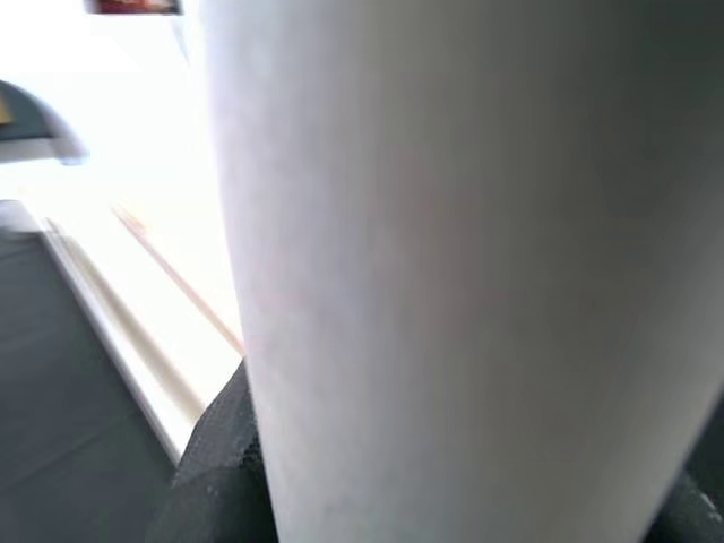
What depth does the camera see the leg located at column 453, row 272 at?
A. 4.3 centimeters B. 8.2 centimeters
A
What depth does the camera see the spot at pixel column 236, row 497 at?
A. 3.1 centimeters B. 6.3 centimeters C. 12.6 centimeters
B
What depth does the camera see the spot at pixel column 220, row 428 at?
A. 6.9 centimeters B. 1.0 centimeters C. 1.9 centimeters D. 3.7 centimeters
A
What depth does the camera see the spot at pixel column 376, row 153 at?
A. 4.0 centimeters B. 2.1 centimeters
A
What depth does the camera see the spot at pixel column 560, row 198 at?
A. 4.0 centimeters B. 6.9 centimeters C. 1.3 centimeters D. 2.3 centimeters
A
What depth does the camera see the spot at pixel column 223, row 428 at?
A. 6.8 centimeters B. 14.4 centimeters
A
